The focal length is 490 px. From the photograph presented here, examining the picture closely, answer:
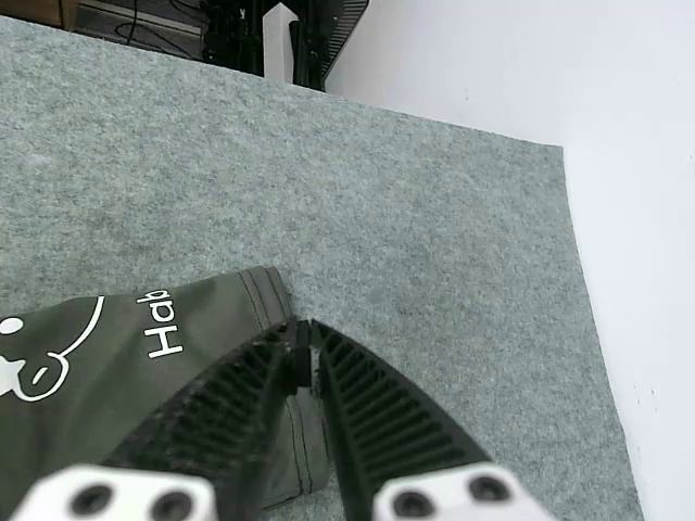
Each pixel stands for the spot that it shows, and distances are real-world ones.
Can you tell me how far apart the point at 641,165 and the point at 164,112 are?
0.405m

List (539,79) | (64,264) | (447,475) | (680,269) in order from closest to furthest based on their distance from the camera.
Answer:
1. (447,475)
2. (64,264)
3. (680,269)
4. (539,79)

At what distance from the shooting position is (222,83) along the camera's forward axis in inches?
15.83

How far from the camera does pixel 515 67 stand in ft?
1.919

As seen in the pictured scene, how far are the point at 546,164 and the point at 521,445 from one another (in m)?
0.282

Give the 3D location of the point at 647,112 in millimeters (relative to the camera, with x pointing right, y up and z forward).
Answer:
(269, 124, 435)

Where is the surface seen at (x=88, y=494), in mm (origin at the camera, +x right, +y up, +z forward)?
(-37, -35, 72)

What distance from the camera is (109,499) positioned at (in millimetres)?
72

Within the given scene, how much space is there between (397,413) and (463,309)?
0.326 meters

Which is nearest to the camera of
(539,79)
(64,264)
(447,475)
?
(447,475)

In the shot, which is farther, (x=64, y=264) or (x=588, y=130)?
(x=588, y=130)

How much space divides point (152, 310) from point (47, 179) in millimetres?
118

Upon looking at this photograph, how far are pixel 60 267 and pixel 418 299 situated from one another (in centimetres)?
25.5

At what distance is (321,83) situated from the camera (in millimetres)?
1096

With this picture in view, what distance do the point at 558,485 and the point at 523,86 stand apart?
1.374 feet

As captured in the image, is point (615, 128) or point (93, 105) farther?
point (615, 128)

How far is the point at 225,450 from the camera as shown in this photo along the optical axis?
0.085m

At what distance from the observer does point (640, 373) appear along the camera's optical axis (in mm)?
423

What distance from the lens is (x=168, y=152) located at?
363 millimetres

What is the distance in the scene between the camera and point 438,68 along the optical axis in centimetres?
72.6

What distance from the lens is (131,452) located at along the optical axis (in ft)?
0.271

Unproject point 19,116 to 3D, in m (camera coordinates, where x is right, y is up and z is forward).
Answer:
(-0.216, 0.092, 0.331)

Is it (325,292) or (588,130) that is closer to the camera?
(325,292)
